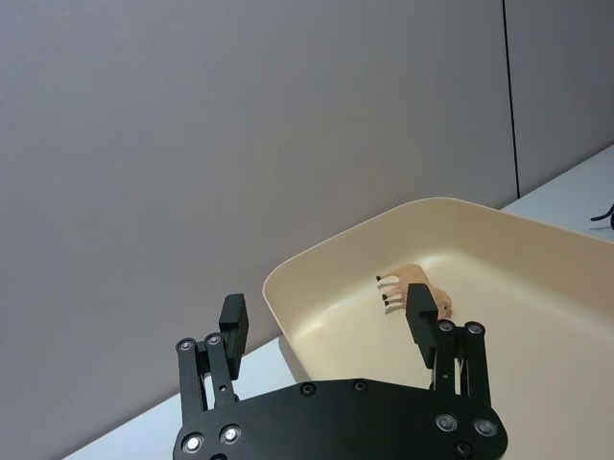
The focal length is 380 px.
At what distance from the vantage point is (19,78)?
0.255 meters

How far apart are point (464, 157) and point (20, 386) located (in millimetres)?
527

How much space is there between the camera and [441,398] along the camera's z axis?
0.381 feet

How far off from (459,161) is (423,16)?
17.8 centimetres

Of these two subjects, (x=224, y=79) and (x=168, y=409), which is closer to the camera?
(x=224, y=79)

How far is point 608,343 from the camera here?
0.299m

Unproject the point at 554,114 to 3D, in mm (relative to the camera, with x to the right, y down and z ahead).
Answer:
(361, -171, 545)

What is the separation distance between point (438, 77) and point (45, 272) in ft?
1.426

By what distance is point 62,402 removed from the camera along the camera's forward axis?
33.3 centimetres

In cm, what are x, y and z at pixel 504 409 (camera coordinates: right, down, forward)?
(14.3, 12.8, 26.9)

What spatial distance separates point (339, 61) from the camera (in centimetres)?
36.4

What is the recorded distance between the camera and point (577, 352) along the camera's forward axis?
0.985ft

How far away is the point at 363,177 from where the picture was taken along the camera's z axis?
1.376ft

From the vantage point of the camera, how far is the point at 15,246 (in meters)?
0.282

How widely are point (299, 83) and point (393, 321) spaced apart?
247 mm

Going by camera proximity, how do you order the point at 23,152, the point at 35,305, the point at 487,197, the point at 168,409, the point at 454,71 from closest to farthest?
the point at 23,152 → the point at 35,305 → the point at 168,409 → the point at 454,71 → the point at 487,197

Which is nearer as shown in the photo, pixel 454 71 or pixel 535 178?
pixel 454 71

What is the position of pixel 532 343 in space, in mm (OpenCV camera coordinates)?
(191, 94, 316)

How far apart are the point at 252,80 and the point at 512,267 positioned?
309 millimetres

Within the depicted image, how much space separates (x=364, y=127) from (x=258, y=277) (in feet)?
0.633

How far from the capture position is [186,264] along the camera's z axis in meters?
0.352

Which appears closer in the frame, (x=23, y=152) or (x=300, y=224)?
(x=23, y=152)

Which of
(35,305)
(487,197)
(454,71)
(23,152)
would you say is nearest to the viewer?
(23,152)
